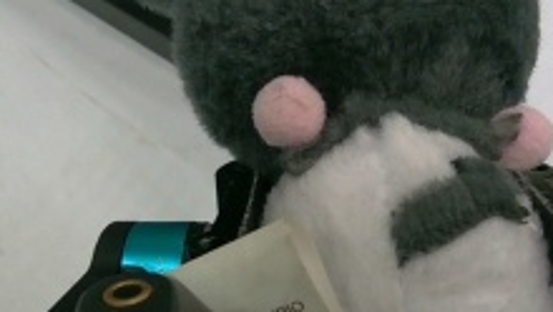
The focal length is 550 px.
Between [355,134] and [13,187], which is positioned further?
[13,187]

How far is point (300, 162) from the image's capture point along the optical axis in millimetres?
71

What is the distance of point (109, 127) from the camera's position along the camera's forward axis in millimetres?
276

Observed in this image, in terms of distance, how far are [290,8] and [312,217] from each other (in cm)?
2.6

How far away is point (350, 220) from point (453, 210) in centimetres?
1.2

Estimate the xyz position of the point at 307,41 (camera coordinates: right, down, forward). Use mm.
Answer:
(4, -14, 69)

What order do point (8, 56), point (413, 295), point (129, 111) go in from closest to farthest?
point (413, 295), point (129, 111), point (8, 56)

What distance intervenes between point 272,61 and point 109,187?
8.12 inches

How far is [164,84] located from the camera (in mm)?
282

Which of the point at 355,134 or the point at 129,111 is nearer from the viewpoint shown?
the point at 355,134

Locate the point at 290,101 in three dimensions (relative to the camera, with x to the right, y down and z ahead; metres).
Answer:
(0.002, -0.007, 0.068)

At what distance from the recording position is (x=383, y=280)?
0.208 ft

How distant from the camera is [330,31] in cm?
6.7

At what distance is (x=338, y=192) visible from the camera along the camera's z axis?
6.6 centimetres

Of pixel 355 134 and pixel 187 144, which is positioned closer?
pixel 355 134

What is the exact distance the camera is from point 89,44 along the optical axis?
30.3cm

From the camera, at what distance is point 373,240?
0.209ft

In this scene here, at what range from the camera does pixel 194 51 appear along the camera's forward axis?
76 millimetres

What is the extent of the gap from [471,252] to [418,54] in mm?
25

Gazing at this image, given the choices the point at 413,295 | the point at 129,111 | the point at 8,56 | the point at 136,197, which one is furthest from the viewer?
the point at 8,56

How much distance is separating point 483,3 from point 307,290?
42mm

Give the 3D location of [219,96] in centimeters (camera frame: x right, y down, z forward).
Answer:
(-0.7, -0.8, 7.6)
